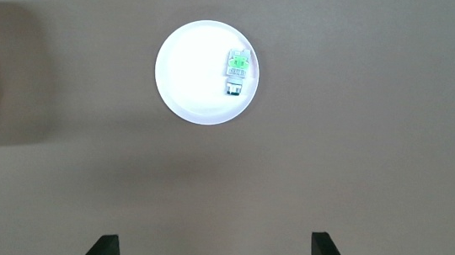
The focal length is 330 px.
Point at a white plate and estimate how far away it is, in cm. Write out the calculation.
Location: (190, 77)
Edge pixels: (155, 72), (259, 72)
Size in the image = 259 - 155 = 104 px
True size ≈ 18.4 cm
Distance from the camera = focal length * true size / size in the image = 330 * 18.4 / 104 = 58.4 cm
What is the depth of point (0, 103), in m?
0.599
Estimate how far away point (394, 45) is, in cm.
58.9
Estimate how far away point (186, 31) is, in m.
0.571
